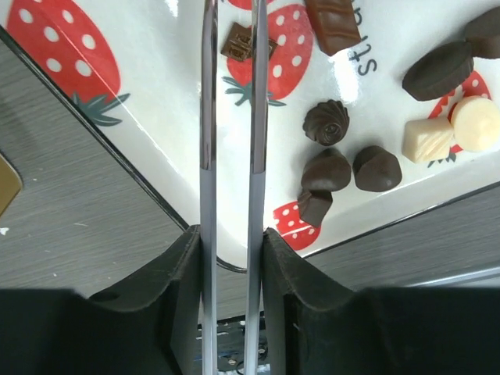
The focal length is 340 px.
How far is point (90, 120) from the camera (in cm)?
20.3
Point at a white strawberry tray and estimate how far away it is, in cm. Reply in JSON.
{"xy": [116, 50], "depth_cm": 19.0}
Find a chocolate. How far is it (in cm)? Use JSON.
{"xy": [327, 117], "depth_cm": 20.8}
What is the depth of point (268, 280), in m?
0.105
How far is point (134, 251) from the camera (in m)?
0.299
